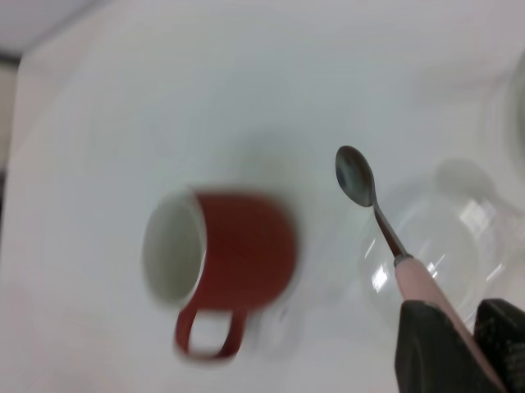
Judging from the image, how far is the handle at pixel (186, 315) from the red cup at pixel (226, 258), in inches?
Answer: approx. 1.9in
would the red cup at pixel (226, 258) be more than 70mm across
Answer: yes
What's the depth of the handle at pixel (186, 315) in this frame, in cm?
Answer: approx. 32.9cm
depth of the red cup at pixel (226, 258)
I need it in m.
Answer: approx. 0.323m
